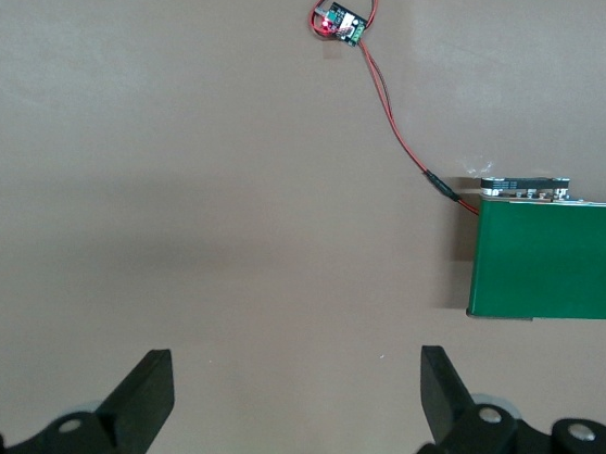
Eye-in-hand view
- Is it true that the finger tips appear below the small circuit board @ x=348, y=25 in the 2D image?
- Yep.
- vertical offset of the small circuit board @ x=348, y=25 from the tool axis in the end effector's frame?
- The up/down offset of the small circuit board @ x=348, y=25 from the tool axis, in the tool frame, is 24.3 centimetres up.
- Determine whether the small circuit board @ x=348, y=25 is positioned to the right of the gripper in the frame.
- yep
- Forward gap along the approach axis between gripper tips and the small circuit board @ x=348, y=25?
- Only counting the approach direction, the small circuit board @ x=348, y=25 is forward of the fingertip plane by 37.5 centimetres.
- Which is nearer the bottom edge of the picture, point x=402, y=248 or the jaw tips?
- The jaw tips are closer to the bottom edge than point x=402, y=248.
